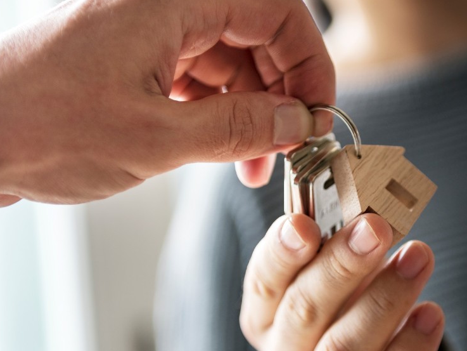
Prompt: The key ring located at (347, 123): more than 800 millimetres from the lens or not? Yes or no?
Response: No

Prompt: The key ring located at (347, 123) from the house-shaped keychain located at (381, 186), distance in millimeters? No need to be exact. Number only.
Response: 27

Prompt: Please give distance of the spot at (113, 183) from the metal key located at (313, 184). Report lengths in millimeters. No need to be exact. Number only.
Response: 70

Prompt: Depth estimate for the house-shaped keychain located at (381, 186), please. Report lengths in millimeters. No need to be exact. Number only.
Response: 395

Prompt: How far from the camera would you say the metal key located at (313, 184) is in millimeters? No need to be exact. Number only.
Response: 397

Prompt: What's the range from the camera to the spot at (135, 47) in millimeters? No need to be exact. Number only.
Response: 361

